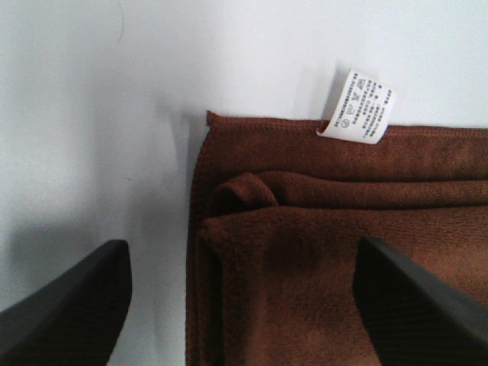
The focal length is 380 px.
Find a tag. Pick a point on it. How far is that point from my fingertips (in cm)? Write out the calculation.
Where the fingertips would meet: pixel (242, 265), depth ~ 12.1 cm
Tag: pixel (359, 106), depth ~ 15.7 cm
Ahead = object depth - fingertip depth = 15.7 - 12.1 = 3.6 cm
Right of the fingertips ~ 4.9 cm
Down from the fingertips ~ -5.7 cm
Distance = sqrt(ahead**2 + right**2 + down**2) = sqrt(3.6**2 + 4.9**2 + (-5.7)**2) = 8.3 cm
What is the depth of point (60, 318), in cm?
7.7
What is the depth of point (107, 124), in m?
0.135
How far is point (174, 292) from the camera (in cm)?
14.6
